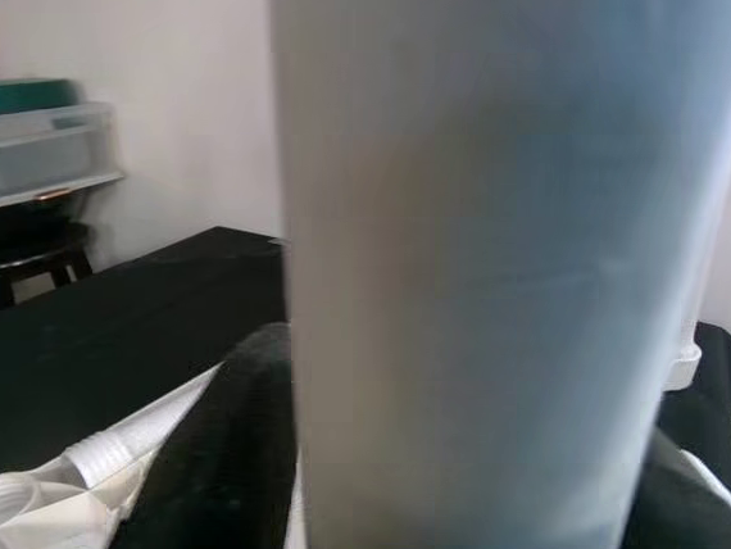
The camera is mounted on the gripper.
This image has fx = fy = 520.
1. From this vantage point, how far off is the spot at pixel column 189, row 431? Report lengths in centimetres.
6.7 centimeters
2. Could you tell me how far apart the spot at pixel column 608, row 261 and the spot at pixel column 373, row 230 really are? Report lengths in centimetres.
2.4 centimeters
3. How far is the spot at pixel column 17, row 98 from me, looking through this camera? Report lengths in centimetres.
84.7 centimeters
